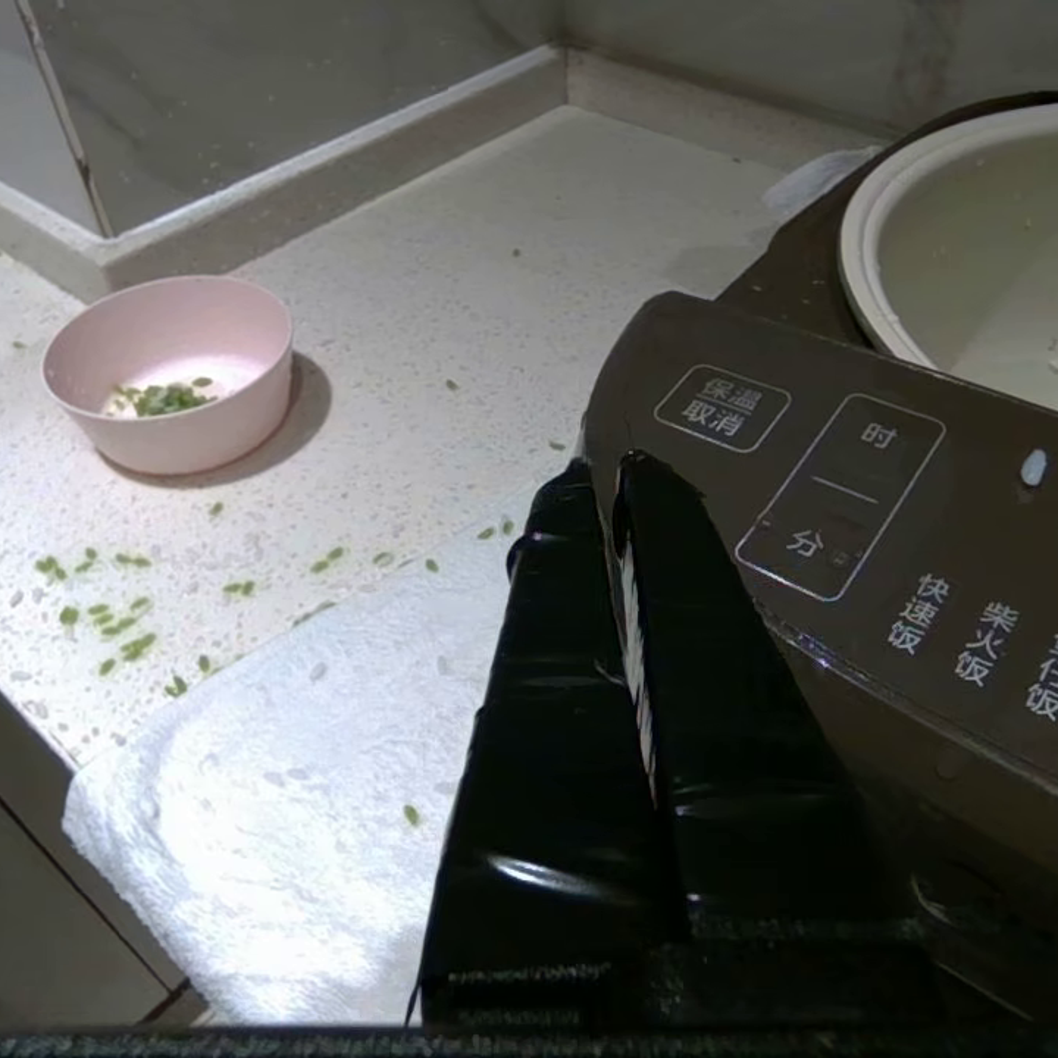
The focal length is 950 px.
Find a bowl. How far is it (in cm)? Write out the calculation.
Pixel: (174, 369)
Opposite edges: (47, 388), (293, 366)
Size in the image = √((293 - 47)² + (388 - 366)²) = 247 px
True size ≈ 11.9 cm
Distance = focal length × true size / size in the image = 950 × 11.9 / 247 = 45.8 cm
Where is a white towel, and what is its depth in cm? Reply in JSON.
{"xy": [293, 795], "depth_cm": 33.0}
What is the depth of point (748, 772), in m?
0.080
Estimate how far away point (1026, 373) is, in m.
0.375
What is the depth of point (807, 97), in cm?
63.6
